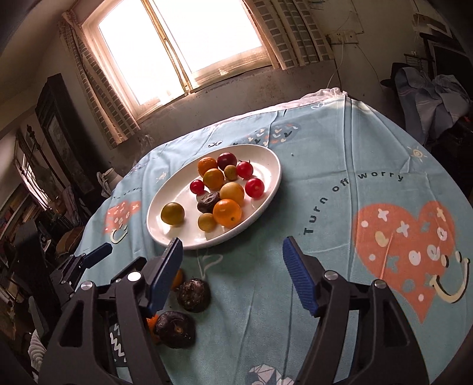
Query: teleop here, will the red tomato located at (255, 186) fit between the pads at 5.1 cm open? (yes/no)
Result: yes
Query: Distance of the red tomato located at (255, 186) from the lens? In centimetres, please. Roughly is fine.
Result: 26
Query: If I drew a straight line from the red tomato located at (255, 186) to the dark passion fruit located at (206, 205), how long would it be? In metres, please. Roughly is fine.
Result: 0.08
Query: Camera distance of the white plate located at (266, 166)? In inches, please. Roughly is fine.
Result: 12
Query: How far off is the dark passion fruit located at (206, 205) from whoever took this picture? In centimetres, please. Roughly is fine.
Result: 28
